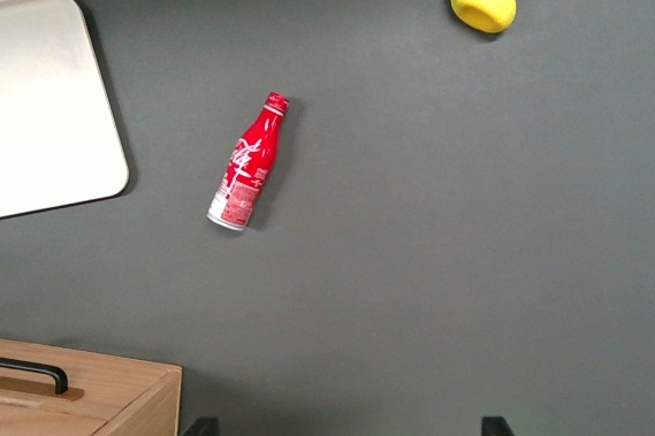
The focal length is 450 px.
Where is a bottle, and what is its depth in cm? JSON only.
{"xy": [254, 154], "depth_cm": 57.7}
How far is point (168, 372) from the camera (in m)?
0.658
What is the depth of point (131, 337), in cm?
67.6
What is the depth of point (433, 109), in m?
0.615
